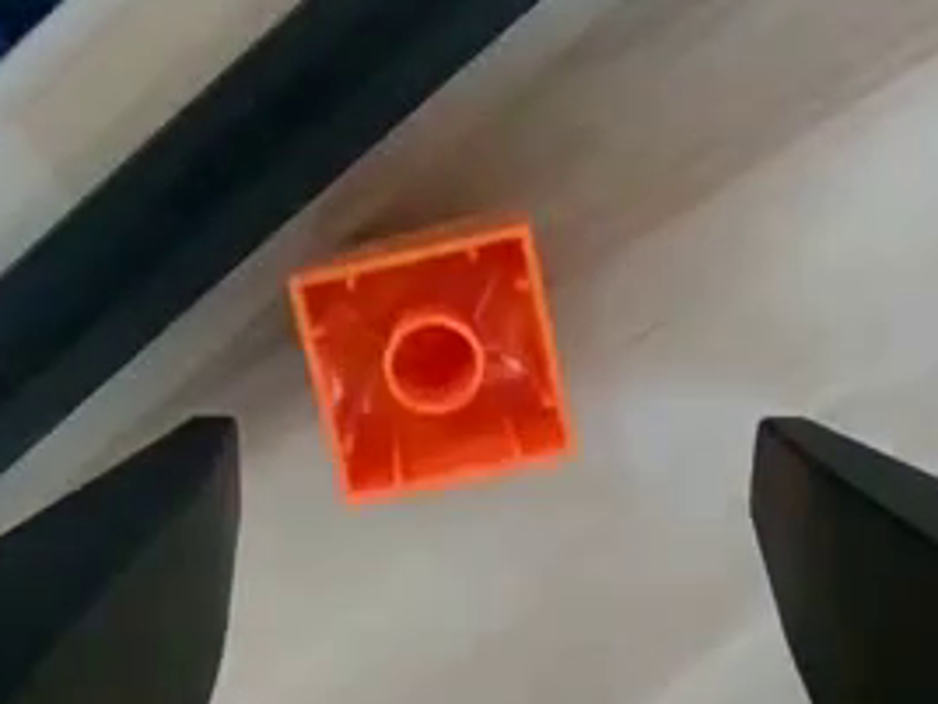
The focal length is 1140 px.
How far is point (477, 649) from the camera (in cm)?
17.9
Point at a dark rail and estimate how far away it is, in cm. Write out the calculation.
Pixel: (316, 40)
Endpoints: (210, 87), (309, 200)
Span in pixels = √((309 − 210)² + (200 − 87)²) = 150 px
Actual span ≈ 1.9 cm
Distance from the camera = focal length × actual span / span in pixels = 1140 × 1.9 / 150 = 14.4 cm
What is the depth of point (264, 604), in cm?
17.7
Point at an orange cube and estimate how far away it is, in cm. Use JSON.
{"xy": [432, 355], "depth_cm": 15.1}
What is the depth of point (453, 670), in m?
0.179
